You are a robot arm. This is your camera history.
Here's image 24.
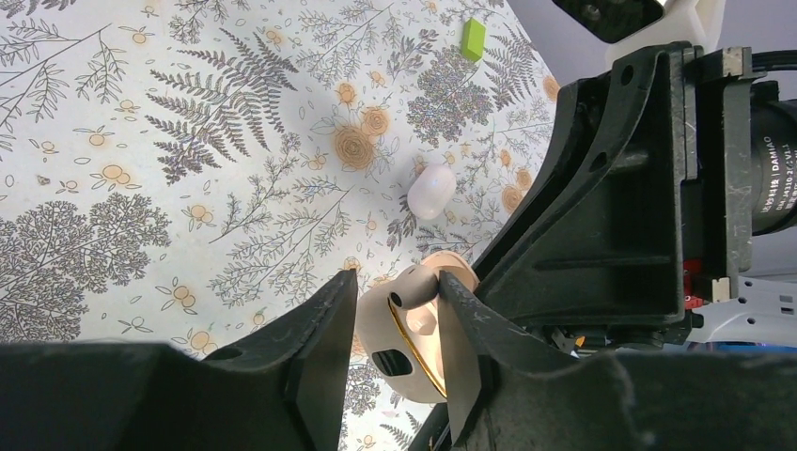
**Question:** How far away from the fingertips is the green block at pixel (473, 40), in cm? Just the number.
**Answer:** 44.6

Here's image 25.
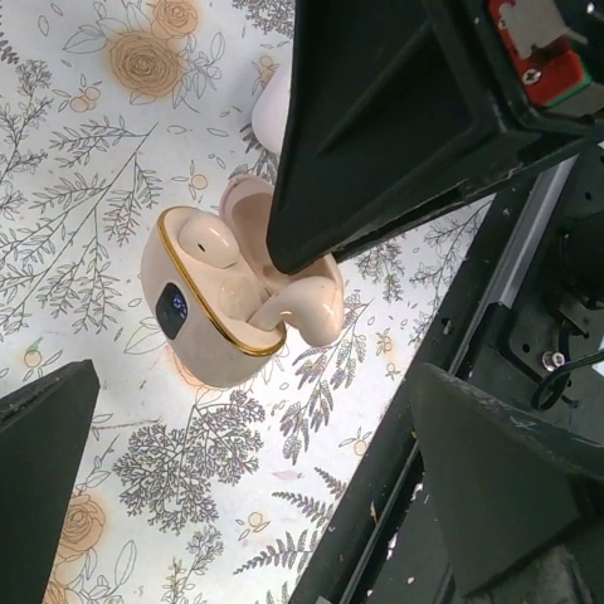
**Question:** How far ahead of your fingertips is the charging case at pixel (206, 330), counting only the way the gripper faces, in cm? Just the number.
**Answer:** 0.7

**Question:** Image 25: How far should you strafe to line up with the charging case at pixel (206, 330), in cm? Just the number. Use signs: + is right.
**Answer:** -1.1

